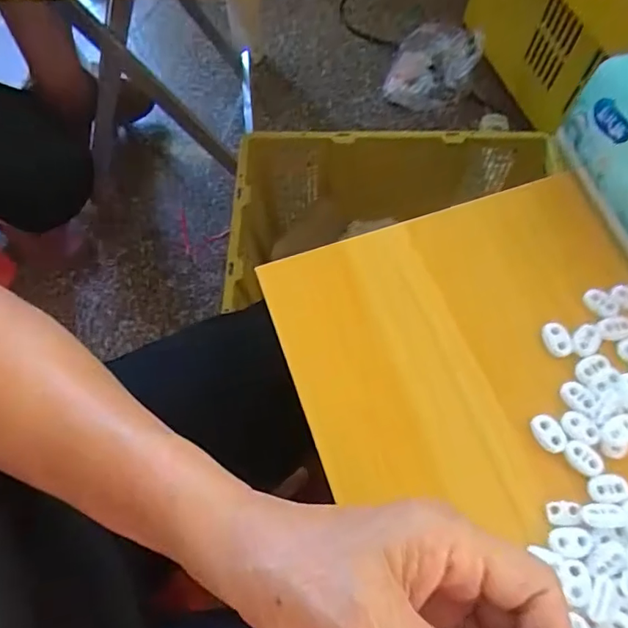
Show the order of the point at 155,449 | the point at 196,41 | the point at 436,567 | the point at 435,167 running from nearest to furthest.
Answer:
the point at 436,567 < the point at 155,449 < the point at 435,167 < the point at 196,41

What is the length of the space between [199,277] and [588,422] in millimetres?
744

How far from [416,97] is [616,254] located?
2.352 ft

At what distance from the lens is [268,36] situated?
1.134 m

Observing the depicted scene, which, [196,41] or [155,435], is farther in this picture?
[196,41]

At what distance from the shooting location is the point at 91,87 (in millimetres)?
976

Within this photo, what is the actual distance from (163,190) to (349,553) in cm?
92.7

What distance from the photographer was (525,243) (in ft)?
1.226

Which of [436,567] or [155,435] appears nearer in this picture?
[436,567]

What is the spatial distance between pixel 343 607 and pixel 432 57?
1134 millimetres

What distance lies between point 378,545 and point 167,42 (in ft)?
3.931

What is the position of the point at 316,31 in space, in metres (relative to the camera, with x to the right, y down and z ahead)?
(0.006, -0.651, 1.154)

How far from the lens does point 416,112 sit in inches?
41.06

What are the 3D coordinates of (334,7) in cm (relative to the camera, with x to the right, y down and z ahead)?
(4.7, -69.4, 113.4)

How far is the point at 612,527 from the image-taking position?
0.897 ft

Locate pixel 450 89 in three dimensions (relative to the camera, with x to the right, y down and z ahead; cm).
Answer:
(27.7, -45.6, 101.9)

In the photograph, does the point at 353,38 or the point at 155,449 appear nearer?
the point at 155,449

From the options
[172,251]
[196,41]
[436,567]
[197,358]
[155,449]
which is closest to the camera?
[436,567]

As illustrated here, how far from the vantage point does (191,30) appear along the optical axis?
1065mm

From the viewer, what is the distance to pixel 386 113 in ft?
3.446

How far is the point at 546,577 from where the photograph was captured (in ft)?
0.577

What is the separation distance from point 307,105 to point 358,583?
1088 millimetres

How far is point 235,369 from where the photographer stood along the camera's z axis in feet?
1.619
